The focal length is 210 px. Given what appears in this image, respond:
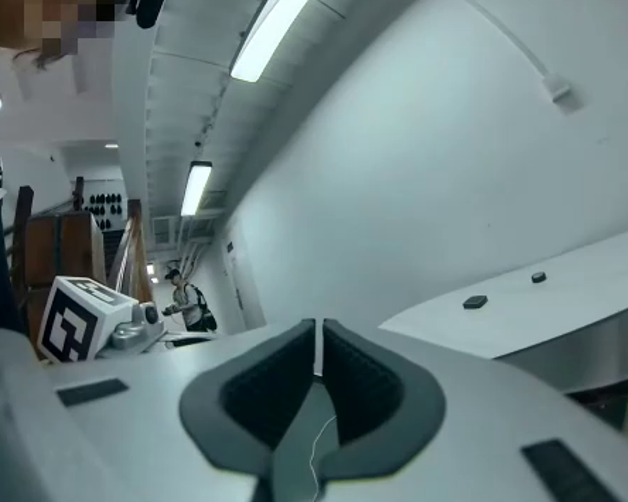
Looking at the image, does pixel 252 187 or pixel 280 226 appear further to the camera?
pixel 252 187

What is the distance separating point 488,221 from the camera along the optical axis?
761 millimetres

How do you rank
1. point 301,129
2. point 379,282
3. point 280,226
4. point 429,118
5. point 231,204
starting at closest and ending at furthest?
point 429,118
point 379,282
point 301,129
point 280,226
point 231,204

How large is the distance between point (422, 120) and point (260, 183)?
1.753 m

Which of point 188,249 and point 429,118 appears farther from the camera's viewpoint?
point 188,249

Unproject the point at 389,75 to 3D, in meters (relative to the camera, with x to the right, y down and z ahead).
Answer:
(0.428, -0.967, 0.907)

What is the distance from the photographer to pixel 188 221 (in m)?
3.148

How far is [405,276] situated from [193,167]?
199.0 cm

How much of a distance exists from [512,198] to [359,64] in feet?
3.836

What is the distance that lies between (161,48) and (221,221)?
2.780 meters

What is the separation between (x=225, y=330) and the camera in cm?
462.1

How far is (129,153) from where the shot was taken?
4.545 feet

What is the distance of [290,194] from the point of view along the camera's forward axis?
182.8cm

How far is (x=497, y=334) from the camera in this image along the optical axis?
16.74 inches

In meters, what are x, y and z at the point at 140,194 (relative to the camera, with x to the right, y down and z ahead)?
(-2.018, -0.576, 2.036)

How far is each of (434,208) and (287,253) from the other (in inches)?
54.71

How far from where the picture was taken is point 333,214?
1.484 metres

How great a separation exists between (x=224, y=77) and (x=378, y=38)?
119.8 cm

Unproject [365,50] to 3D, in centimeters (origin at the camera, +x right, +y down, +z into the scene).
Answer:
(32.2, -123.5, 95.2)

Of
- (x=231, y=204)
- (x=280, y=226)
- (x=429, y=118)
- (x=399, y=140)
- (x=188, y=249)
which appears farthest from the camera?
(x=188, y=249)

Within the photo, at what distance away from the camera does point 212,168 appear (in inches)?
95.80

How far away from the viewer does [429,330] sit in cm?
63.9

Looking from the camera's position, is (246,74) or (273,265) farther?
(273,265)
